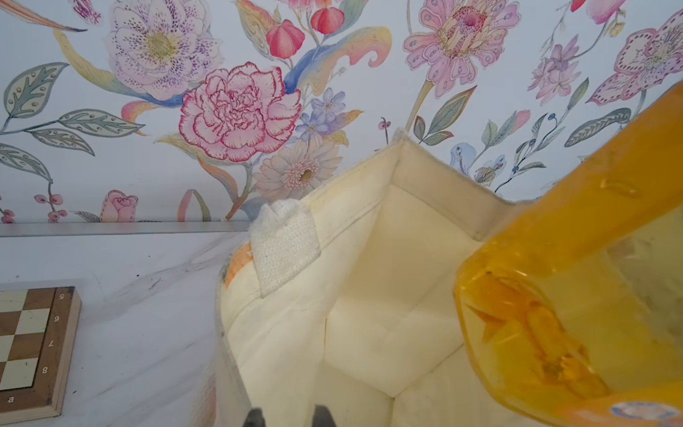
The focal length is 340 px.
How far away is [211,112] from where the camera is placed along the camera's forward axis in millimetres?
412

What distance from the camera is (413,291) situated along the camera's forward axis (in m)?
0.247

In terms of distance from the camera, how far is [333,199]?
0.173m

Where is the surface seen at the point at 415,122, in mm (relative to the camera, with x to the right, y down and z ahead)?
(107, -128, 545)

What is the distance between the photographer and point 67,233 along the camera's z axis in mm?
421

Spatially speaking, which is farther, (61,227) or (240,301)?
(61,227)

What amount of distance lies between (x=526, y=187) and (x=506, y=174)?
0.079 metres

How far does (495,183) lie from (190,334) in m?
0.614

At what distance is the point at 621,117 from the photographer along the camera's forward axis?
0.694 metres

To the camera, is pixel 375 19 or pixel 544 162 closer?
pixel 375 19

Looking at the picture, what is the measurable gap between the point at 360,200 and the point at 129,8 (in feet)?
1.015

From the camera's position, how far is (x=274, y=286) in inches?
6.17

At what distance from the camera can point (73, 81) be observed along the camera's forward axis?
333 mm

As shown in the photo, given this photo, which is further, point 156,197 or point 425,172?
point 156,197

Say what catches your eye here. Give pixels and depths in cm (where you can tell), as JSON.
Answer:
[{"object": "tall orange pump bottle", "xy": [596, 281]}, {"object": "cloth wall", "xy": [362, 281], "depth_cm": 25.0}]

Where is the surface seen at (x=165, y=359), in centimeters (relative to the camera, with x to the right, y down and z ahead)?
(-19.8, 15.4, 34.6)

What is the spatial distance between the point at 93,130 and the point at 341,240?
364mm

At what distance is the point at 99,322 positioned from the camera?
347mm
